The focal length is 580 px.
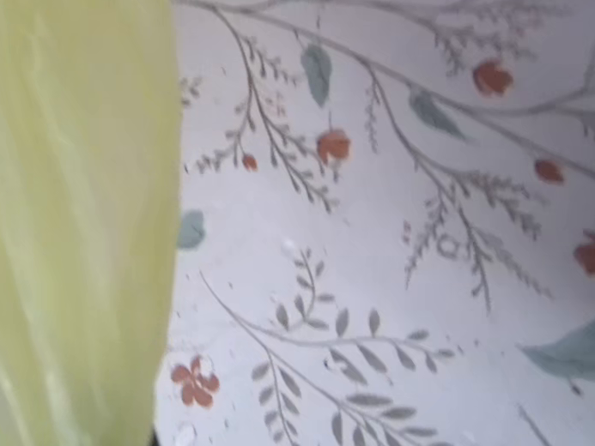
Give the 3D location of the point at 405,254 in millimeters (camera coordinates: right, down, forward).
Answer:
(32, 7, 216)

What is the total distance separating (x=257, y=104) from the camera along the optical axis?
22.8 cm

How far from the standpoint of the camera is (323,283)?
8.64 inches

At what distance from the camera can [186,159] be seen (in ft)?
0.761

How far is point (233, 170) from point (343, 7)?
0.071m

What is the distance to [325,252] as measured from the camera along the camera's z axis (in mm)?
220

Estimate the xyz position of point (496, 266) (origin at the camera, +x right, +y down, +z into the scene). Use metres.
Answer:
(0.056, 0.010, 0.211)

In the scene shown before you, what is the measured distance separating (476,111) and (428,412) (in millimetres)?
90

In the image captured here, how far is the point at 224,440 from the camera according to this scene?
0.726 ft

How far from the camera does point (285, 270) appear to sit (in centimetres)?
22.2

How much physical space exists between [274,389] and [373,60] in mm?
114

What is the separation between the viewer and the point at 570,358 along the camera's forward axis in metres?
0.207

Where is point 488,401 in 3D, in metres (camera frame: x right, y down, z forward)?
(0.051, 0.046, 0.210)

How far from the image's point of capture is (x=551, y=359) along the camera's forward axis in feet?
0.682

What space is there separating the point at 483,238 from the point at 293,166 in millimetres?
62

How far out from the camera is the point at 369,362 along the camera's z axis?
0.707 feet

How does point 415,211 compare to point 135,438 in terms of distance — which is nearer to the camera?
point 135,438

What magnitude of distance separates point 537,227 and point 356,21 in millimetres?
84

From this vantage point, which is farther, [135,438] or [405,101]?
[405,101]

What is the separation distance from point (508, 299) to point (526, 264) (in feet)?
0.037
